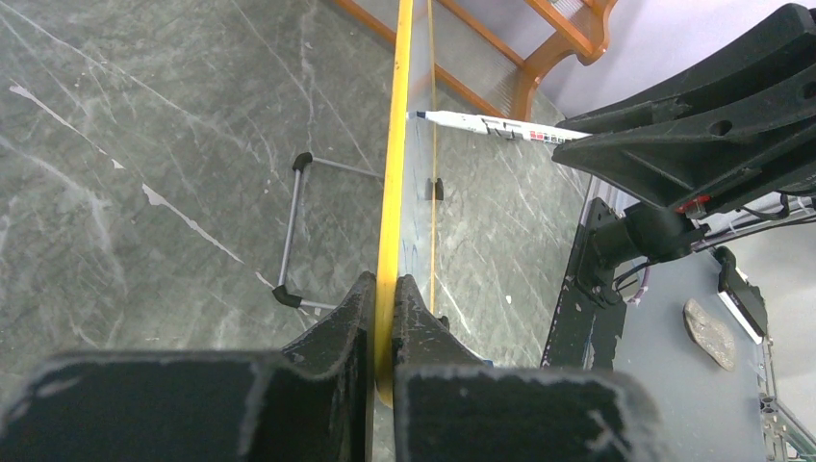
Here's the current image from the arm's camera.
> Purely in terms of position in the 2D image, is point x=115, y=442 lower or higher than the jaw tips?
Point x=115, y=442 is lower in the 2D image.
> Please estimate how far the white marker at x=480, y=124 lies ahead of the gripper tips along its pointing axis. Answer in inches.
Still 4.5 in.
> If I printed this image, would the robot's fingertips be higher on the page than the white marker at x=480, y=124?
No.
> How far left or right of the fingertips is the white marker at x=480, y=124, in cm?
Around 4.6 cm to the right.
